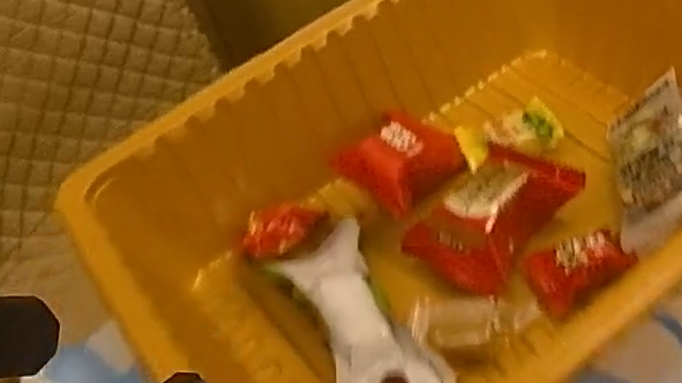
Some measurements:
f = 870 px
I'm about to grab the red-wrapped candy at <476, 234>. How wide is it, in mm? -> around 35 mm
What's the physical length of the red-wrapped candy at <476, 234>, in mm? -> around 63 mm
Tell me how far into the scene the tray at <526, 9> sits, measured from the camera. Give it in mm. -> around 436 mm
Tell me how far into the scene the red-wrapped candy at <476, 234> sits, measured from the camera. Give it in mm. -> around 331 mm
